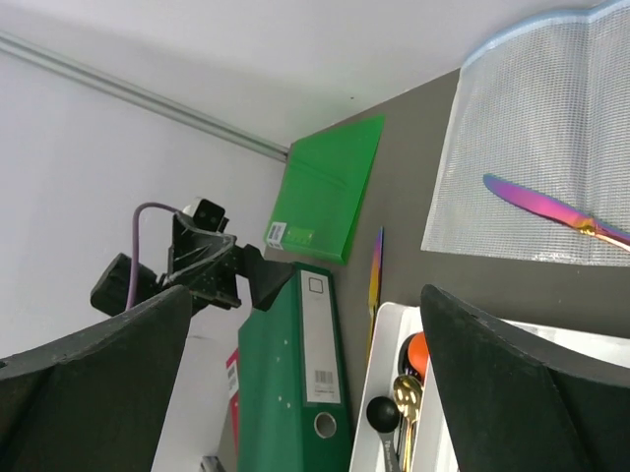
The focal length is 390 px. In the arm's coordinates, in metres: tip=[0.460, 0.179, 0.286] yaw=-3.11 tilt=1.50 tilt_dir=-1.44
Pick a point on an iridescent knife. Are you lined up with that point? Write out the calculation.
Iridescent knife: pixel (538, 204)
Where the gripper would land, going straight down: (611, 380)
Offset right in the image ≈ 0.002 m
Offset up in the image ≈ 0.156 m
Image right, in the arm's axes = (cos(yaw), sin(yaw)) = (cos(-3.11), sin(-3.11)) = (-1.000, -0.032)
Image up, in the arm's axes = (-sin(yaw), cos(yaw)) = (0.032, -1.000)
Move = offset right × image right + offset up × image up = 0.002 × (-1.000, -0.032) + 0.156 × (0.032, -1.000) = (0.003, -0.156) m
Goal = tip + move = (0.460, 0.179) + (0.003, -0.156) = (0.463, 0.023) m
Length of the move = √(0.003² + (-0.156)²) = 0.156 m
Lined up (within 0.02 m)? 0.156 ≥ 0.02, so no
